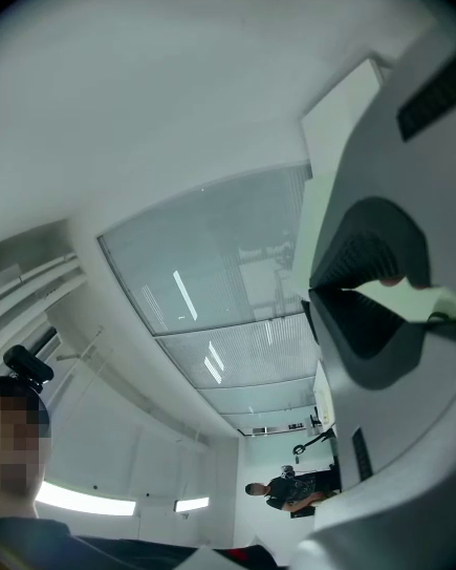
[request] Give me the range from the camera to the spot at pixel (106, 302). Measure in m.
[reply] 1.30 m
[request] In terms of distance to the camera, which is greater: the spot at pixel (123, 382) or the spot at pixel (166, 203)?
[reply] the spot at pixel (123, 382)
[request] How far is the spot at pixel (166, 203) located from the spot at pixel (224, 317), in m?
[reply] 0.93 m
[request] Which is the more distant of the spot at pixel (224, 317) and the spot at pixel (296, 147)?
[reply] the spot at pixel (224, 317)
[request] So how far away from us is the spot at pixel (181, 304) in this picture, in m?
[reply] 1.24 m
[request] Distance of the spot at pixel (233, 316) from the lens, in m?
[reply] 1.26 m
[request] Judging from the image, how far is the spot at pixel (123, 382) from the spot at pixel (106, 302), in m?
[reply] 1.58 m
